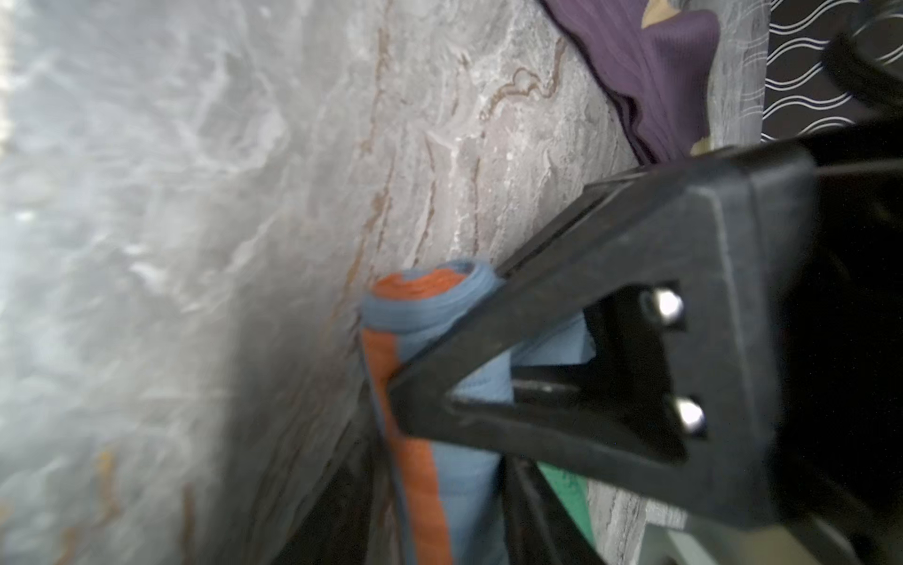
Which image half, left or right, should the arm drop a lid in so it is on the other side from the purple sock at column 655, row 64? Left
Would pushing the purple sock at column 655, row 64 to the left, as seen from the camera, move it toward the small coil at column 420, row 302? Yes
